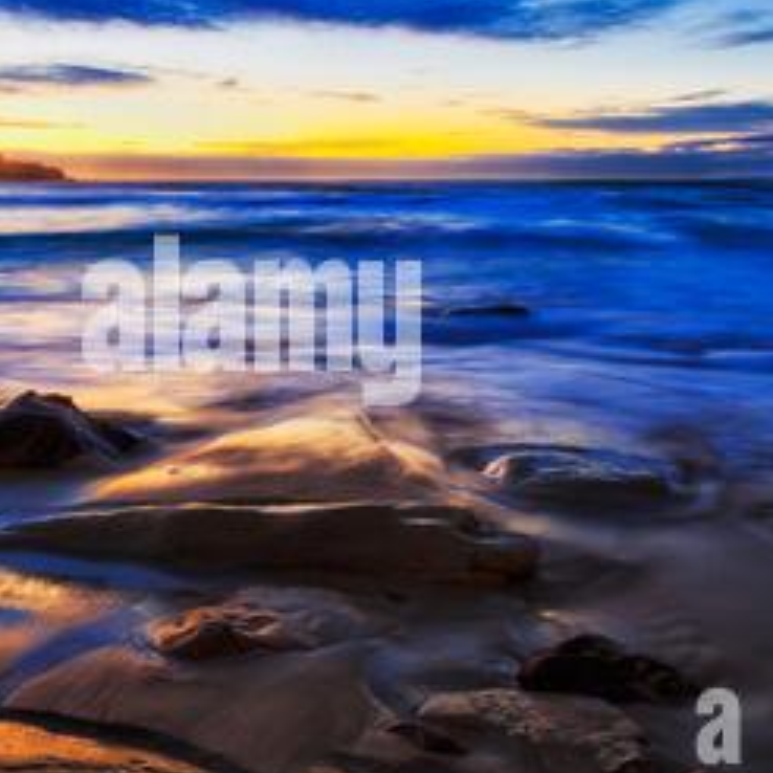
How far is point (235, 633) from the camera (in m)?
2.586
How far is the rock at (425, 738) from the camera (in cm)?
212.9
